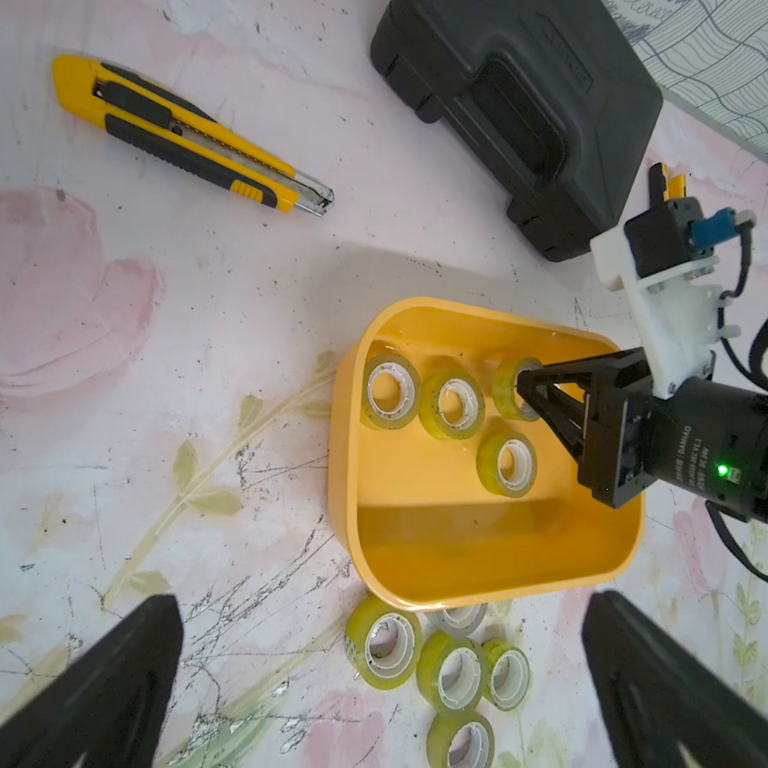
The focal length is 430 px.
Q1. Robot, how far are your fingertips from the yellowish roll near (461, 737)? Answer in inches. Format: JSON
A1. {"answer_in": 11}

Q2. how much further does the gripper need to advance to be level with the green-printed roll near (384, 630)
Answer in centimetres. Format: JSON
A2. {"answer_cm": 12}

